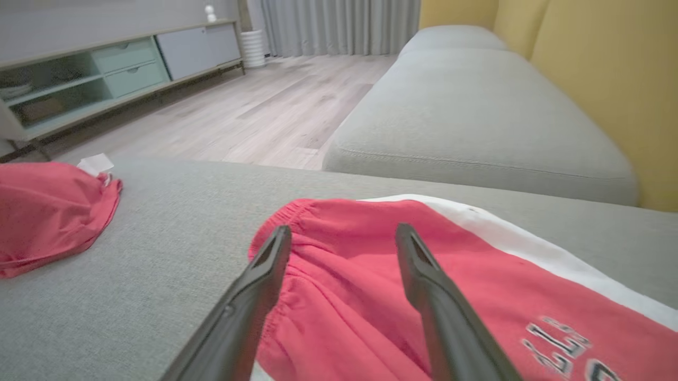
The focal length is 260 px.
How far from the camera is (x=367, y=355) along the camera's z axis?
0.134 metres

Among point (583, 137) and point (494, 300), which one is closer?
point (494, 300)

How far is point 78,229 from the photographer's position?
26.3 cm

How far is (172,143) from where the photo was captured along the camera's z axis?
1463mm

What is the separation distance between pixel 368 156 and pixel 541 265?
0.359 meters

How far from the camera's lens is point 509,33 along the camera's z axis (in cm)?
145.2

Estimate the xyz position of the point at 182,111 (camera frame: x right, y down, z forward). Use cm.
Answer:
(-116.8, -74.3, 191.5)

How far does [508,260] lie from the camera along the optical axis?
0.624 feet

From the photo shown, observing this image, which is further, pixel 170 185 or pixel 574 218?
pixel 170 185

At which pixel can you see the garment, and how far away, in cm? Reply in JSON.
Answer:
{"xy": [476, 275], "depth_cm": 18.5}

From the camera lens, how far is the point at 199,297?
21.0 cm

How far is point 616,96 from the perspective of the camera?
527 millimetres

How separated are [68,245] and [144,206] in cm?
8.6

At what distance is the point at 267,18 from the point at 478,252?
4105 mm

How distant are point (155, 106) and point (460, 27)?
2.469m

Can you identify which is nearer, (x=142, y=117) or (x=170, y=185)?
(x=170, y=185)

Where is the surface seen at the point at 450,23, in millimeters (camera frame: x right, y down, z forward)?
(909, -1548, 2099)

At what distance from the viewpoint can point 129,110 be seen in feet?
6.775
